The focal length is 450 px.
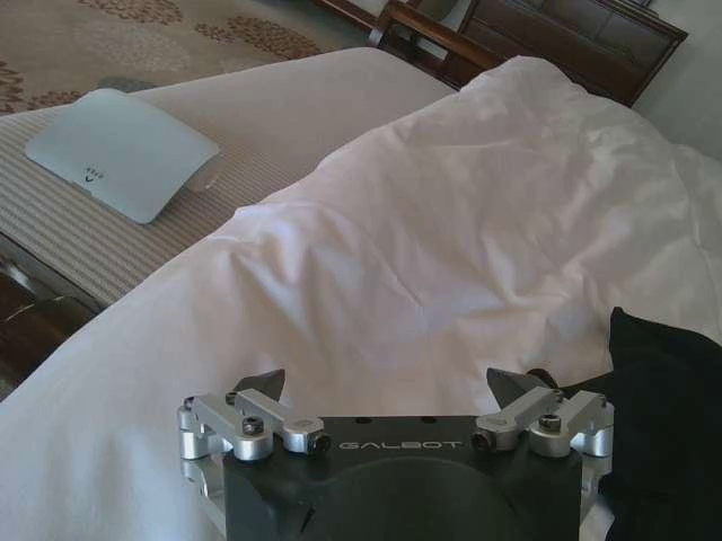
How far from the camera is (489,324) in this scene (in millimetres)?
387

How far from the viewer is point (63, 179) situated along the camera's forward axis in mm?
546

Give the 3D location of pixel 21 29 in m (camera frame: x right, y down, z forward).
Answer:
(-1.219, -0.885, 1.593)

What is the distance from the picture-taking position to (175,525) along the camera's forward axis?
170 mm

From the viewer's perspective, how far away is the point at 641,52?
2409mm

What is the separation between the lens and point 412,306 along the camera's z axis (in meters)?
0.352

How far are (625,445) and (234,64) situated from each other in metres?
2.221

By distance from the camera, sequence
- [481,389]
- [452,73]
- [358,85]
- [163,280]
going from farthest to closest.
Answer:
[452,73] > [358,85] > [481,389] > [163,280]

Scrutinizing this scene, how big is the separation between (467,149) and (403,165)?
0.177 m

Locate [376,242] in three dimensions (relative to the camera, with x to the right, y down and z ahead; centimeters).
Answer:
(1.1, -2.6, 34.7)

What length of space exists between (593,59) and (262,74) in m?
2.285

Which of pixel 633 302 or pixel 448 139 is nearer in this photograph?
pixel 633 302

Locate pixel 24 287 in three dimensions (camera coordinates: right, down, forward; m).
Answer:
(-0.223, 0.008, 0.292)

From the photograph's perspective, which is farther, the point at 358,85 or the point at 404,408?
the point at 358,85

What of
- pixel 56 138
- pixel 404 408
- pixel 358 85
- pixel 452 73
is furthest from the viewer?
pixel 452 73

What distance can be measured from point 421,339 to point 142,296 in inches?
7.92

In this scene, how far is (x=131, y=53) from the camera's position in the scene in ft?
5.810

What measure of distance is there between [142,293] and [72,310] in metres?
0.069

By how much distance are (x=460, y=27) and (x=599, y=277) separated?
272.7 centimetres

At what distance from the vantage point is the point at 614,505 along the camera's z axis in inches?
10.78

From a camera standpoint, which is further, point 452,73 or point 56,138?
point 452,73

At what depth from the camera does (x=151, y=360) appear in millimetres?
208

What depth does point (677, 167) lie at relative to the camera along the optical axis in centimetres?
101.6
